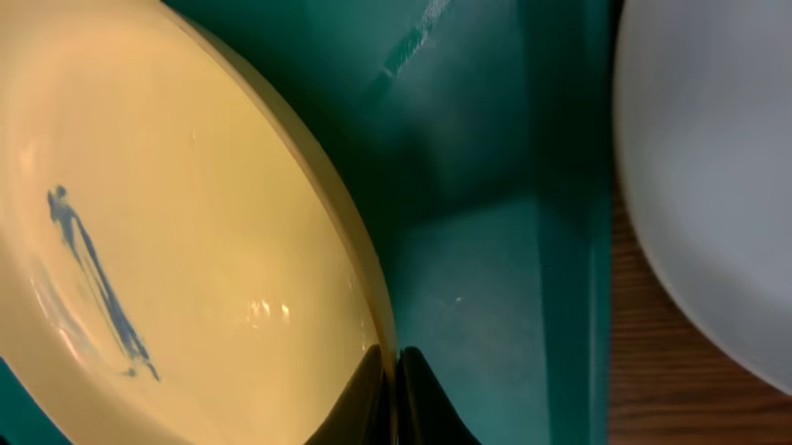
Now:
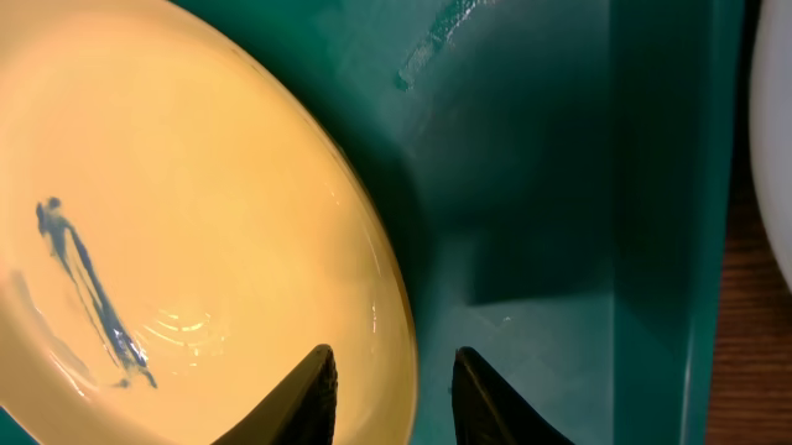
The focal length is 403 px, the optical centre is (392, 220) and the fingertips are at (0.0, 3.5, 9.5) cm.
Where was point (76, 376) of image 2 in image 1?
[89, 361]
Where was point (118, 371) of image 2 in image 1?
[125, 360]
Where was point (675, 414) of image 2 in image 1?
[588, 371]
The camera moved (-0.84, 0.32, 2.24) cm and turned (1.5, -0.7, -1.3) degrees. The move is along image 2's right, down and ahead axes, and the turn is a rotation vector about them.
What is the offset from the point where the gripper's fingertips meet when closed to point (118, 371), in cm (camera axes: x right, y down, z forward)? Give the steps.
Match in image 1: (125, 360)
Lens distortion: small
Without the rotation = (125, 360) rotated by (-1.5, 0.7, 1.3) degrees = (126, 365)
Disparity in x = 126 − 118 = 8 px, too small to triangulate
Depth by eye ≈ 16.1 cm
Right of the camera ≈ -11.1 cm
Down from the camera ≈ 6.1 cm
From the fingertips = (right, down, depth) − fingertips = (-11.1, 6.1, 16.1) − (0.0, 3.5, 9.5) = (-11.1, 2.6, 6.6) cm
Would the fingertips close on that exact spot? no
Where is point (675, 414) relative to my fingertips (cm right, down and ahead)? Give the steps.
Match in image 1: (588, 371)
Lens distortion: small
Without the rotation = (588, 371) rotated by (-1.5, 0.7, 1.3) degrees = (593, 389)
Disparity in x = 593 − 675 = -82 px
Pixels from centre = 593 − 392 = 201 px
Depth = (focal length × move right − pixels from centre × move ahead) / disparity = (403 × (-0.84) − 201 × 2.24) / (-82) = (-338.52 − 450.24) / (-82) = -788.76 / (-82) = 9.6 cm
Right of the camera = (x − centre x) × depth / focal length = (675 − 392) × 9.6 / 403 = 6.7 cm
Down from the camera = (y − centre y) × depth / focal length = (414 − 220) × 9.6 / 403 = 4.6 cm
From the fingertips = (right, down, depth) − fingertips = (6.7, 4.6, 9.6) − (0.0, 3.5, 9.5) = (6.7, 1.1, 0.1) cm
Would the fingertips close on that exact spot? no
